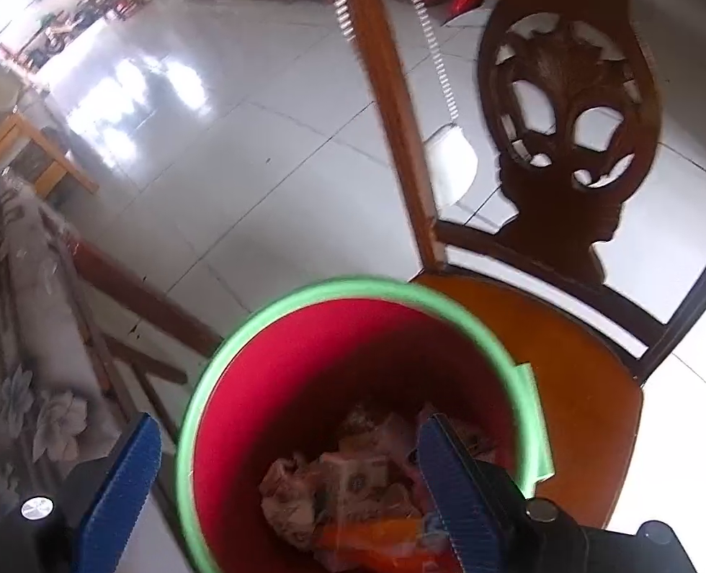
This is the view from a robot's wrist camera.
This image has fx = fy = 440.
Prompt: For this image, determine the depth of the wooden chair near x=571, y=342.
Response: 49.4 centimeters

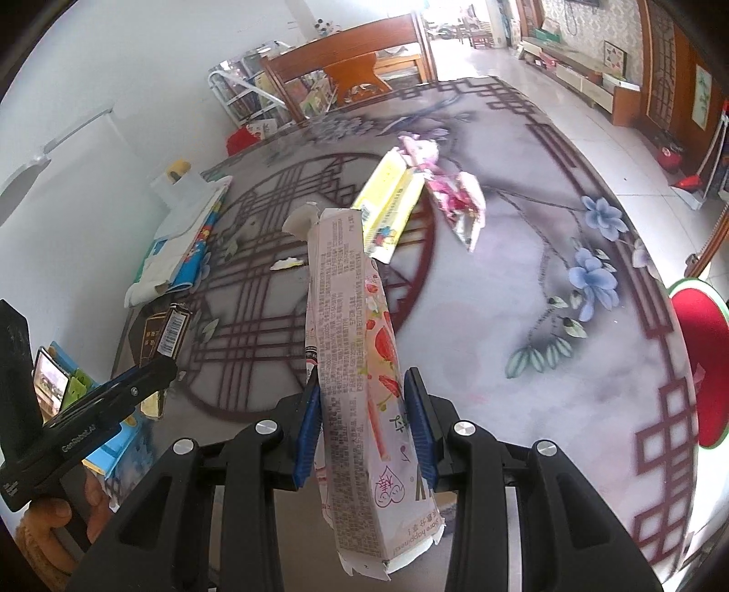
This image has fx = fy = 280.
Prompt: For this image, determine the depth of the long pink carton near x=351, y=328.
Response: 10.4 centimeters

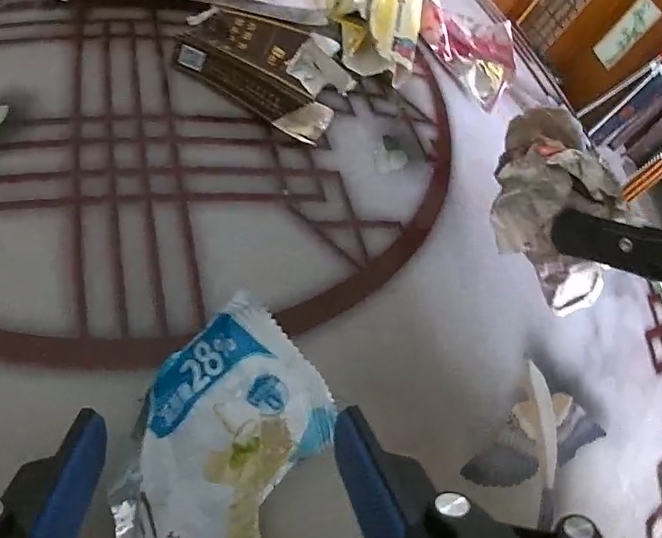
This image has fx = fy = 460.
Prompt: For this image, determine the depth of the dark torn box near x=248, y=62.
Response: 19.9 centimeters

